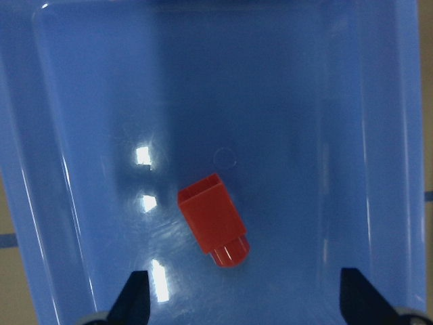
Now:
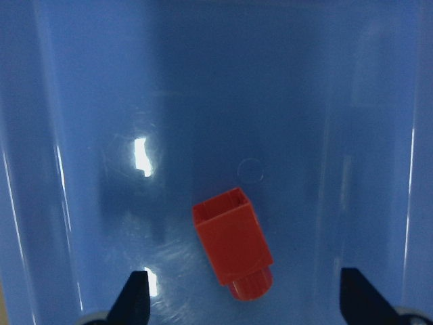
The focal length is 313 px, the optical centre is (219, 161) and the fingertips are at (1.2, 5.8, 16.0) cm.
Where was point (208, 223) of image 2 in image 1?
[188, 201]
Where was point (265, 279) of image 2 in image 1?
[243, 247]
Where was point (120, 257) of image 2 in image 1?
[120, 240]
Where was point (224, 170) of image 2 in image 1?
[203, 158]
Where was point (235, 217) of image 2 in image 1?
[209, 195]
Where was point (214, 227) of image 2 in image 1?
[193, 204]
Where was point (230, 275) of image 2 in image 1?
[211, 244]
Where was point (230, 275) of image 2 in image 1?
[211, 245]
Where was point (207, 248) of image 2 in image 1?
[189, 223]
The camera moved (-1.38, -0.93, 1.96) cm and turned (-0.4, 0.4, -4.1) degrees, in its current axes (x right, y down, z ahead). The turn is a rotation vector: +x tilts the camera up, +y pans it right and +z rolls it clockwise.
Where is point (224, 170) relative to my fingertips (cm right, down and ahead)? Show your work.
Match in image 1: (203, 158)
Lens distortion: small
With the camera's turn undone = (203, 158) rotated by (0.4, -0.4, 4.1) degrees = (201, 155)
Disparity in x = 201 - 224 = -23 px
Pixels from centre = 201 - 219 = -18 px
Depth = (focal length * move right - pixels from centre * move ahead) / disparity = (313 * (-1.38) - (-18) * 1.96) / (-23) = (-431.94 - (-35.28)) / (-23) = -396.66 / (-23) = 17.2 cm
Right of the camera = (x - centre x) * depth / focal length = (224 - 219) * 17.2 / 313 = 0.3 cm
Down from the camera = (y - centre y) * depth / focal length = (170 - 161) * 17.2 / 313 = 0.5 cm
Offset = (right, down, depth) - fingertips = (0.3, 0.5, 17.2) - (1.2, 5.8, 16.0) = (-0.9, -5.3, 1.2) cm
Between the fingers? no
